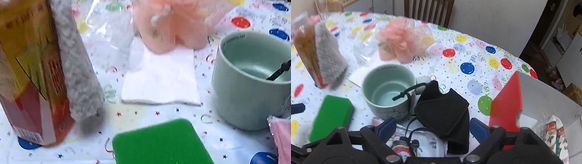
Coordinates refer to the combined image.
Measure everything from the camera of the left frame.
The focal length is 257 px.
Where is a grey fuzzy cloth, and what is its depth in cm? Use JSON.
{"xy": [74, 45], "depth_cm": 18.3}
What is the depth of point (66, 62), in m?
0.185
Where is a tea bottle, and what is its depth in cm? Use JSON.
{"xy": [16, 45], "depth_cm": 14.7}
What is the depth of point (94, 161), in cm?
21.2
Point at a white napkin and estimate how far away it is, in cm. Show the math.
Location: (163, 76)
Opposite edges: (127, 69), (195, 74)
Size in the image = √((195 - 127)² + (74 - 69)²) = 68 px
Actual size ≈ 8.1 cm
Depth = focal length · actual size / size in the image = 257 · 8.1 / 68 = 30.6 cm
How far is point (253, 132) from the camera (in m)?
0.245
